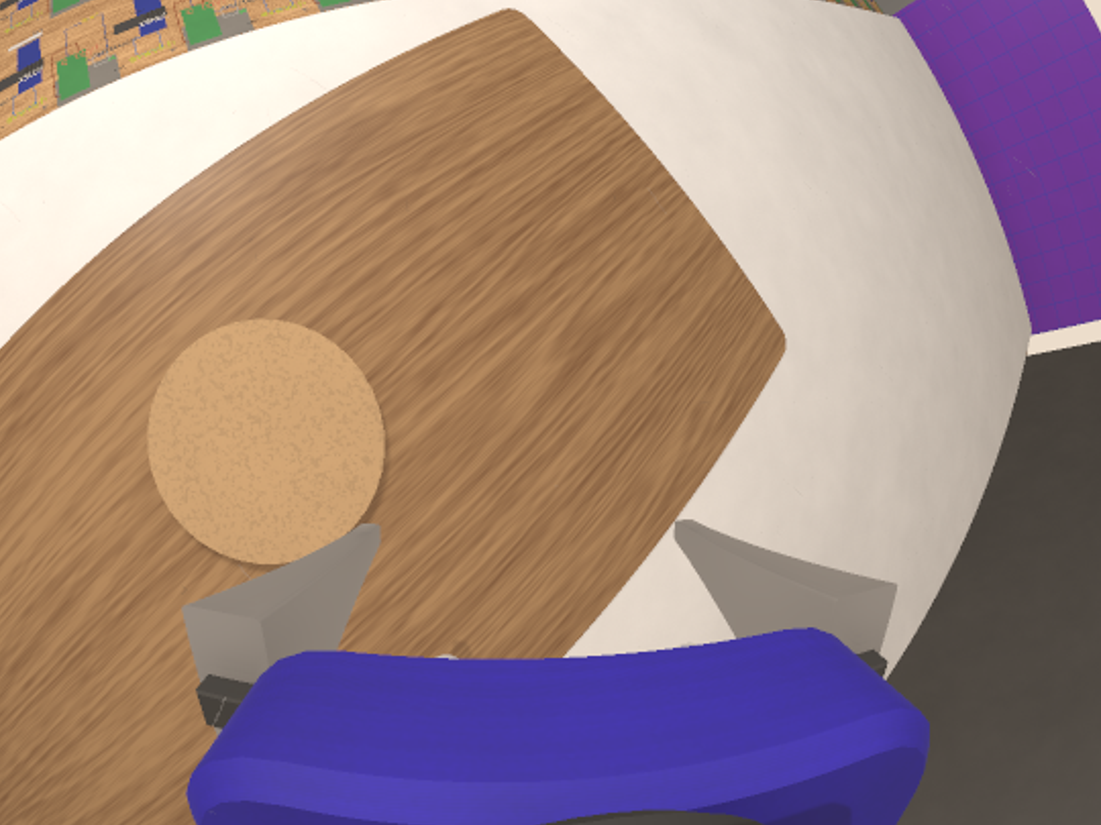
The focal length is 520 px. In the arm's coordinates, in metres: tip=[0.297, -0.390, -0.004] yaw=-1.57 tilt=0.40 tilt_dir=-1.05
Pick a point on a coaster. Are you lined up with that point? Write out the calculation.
Coaster: at (266, 441)
Where the gripper would land: (463, 508)
Gap right in the image ≈ -0.085 m
Gap up in the image ≈ 0.027 m
Image right, in the arm's axes = (cos(yaw), sin(yaw)) = (cos(-1.57), sin(-1.57)) = (0.001, -1.000)
Image up, in the arm's axes = (-sin(yaw), cos(yaw)) = (1.000, 0.001)
Move = gap right * image right + gap up * image up = -0.085 * (0.001, -1.000) + 0.027 * (1.000, 0.001) = (0.027, 0.085) m
Target = tip + move = (0.297, -0.390) + (0.027, 0.085) = (0.324, -0.305) m
Length of the move = sqrt(0.027^2 + 0.085^2) = 0.089 m
Lined up (within 0.02 m)? 0.089 >= 0.02, so no
